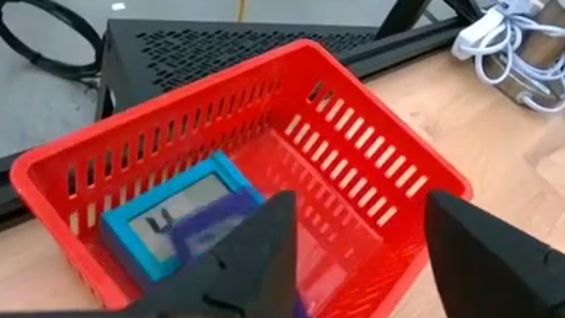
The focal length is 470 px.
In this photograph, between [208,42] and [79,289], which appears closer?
[79,289]

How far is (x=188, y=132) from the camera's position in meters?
0.204

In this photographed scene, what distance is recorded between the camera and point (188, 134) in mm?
205

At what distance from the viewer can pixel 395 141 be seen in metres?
0.228

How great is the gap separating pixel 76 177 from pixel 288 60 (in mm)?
111

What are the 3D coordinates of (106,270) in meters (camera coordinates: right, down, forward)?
(-0.068, 0.043, 0.191)

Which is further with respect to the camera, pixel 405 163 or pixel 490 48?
pixel 490 48

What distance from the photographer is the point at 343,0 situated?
2066 mm

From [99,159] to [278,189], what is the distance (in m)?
0.098

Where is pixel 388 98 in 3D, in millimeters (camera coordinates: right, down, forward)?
(76, -44, 333)

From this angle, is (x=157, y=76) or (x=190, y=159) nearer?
(x=190, y=159)

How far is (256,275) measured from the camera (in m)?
0.069

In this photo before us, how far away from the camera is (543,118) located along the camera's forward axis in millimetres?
398

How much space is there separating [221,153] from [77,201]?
67mm

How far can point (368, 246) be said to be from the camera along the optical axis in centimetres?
24.4

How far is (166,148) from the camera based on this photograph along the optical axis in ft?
0.651

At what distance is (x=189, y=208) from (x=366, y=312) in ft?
0.280

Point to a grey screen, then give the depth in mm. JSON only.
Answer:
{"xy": [179, 215], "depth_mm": 202}
